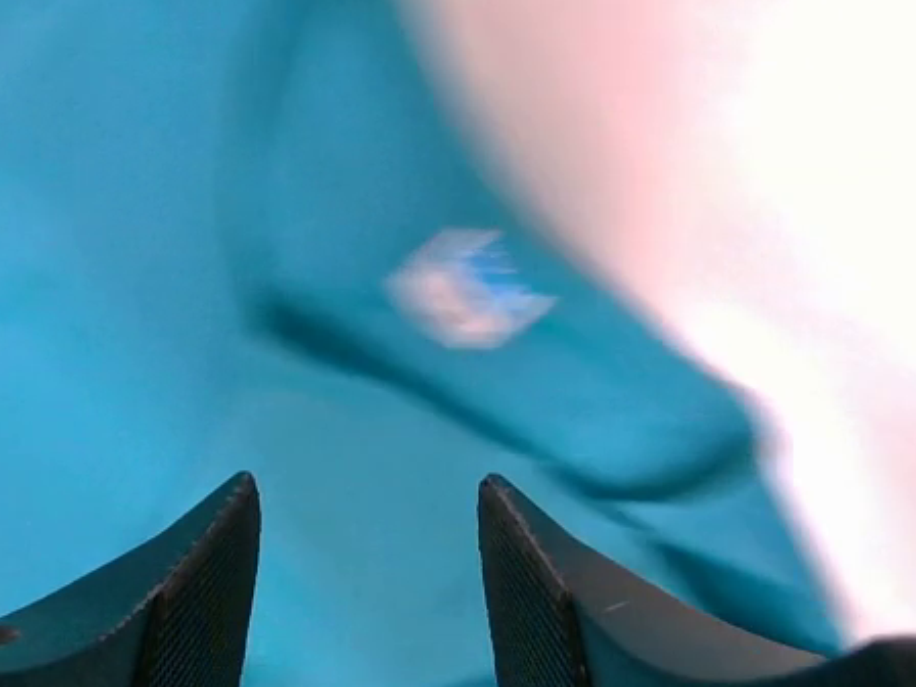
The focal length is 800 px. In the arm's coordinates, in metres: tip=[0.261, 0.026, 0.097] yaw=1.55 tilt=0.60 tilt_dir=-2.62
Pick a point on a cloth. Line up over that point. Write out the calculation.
Cloth: at (21, 305)
Going straight down, the gripper lands at: (472, 345)
Gap right in the image ≈ -0.151 m
Gap up in the image ≈ 0.000 m
Image right, in the arm's axes = (cos(yaw), sin(yaw)) = (cos(1.55), sin(1.55)) = (0.021, 1.000)
Image up, in the arm's axes = (-sin(yaw), cos(yaw)) = (-1.000, 0.021)
Move = gap right × image right + gap up × image up = -0.151 × (0.021, 1.000) + 0.000 × (-1.000, 0.021) = (-0.003, -0.151) m
Goal = tip + move = (0.261, 0.026) + (-0.003, -0.151) = (0.258, -0.125) m
Length of the move = √((-0.003)² + (-0.151)²) = 0.151 m
Lined up before the move (within 0.02 m)? 0.151 ≥ 0.02, so no
